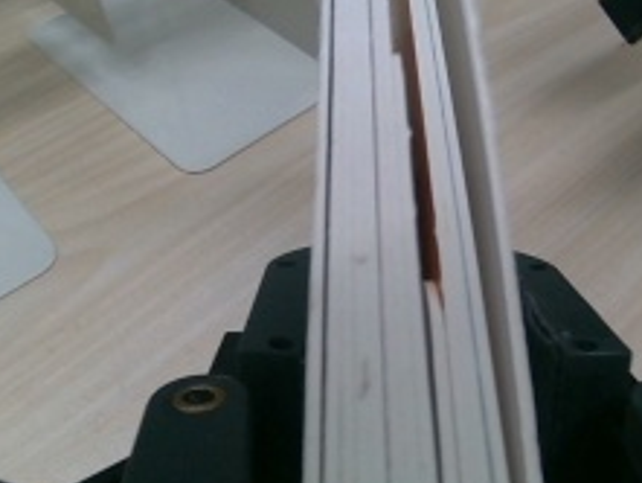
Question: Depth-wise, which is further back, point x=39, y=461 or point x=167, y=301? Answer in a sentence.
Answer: Point x=167, y=301 is more distant.

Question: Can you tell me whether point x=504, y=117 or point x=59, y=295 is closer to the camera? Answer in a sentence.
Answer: Point x=59, y=295 is nearer the lens.

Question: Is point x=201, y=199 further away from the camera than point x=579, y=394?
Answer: yes

